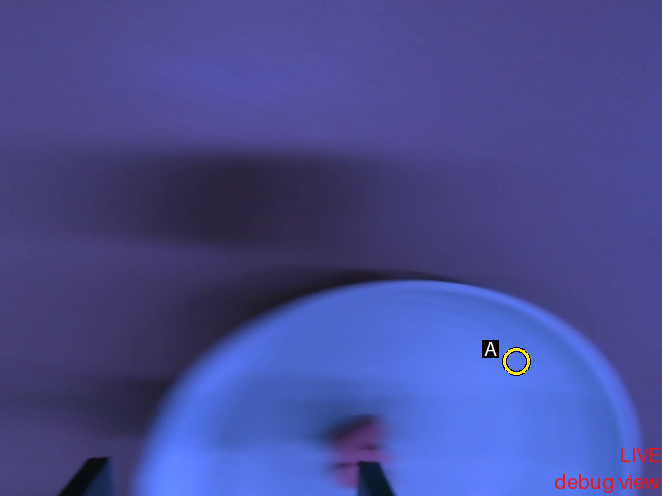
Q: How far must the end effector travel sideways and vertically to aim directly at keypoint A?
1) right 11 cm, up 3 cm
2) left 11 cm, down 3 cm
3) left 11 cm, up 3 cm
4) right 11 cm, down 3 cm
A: 1
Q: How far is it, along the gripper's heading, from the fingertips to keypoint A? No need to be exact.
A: 3 cm
